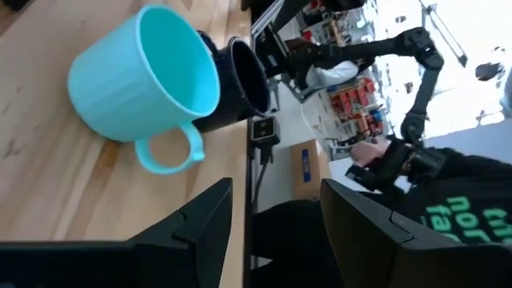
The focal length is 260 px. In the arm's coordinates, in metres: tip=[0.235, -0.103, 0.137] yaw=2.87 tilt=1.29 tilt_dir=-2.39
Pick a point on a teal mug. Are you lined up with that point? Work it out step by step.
Teal mug: at (153, 80)
Where the gripper would land if lowered straight down: (66, 241)
Error right in the image: about -0.030 m, after correcting for the viewing angle (in raw pixels, the point is right of the landing spot)
Error up in the image: about 0.081 m
Image right, in the arm's axes = (cos(yaw), sin(yaw)) = (cos(2.87), sin(2.87)) = (-0.963, 0.268)
Image up, in the arm's axes = (-sin(yaw), cos(yaw)) = (-0.268, -0.963)
Move = error right * image right + error up * image up = -0.030 * (-0.963, 0.268) + 0.081 * (-0.268, -0.963) = (0.007, -0.086) m
Target = tip + move = (0.235, -0.103) + (0.007, -0.086) = (0.242, -0.189) m
Distance to move = sqrt(0.007^2 + (-0.086)^2) = 0.086 m
Lined up (within 0.02 m)? 0.086 >= 0.02, so no
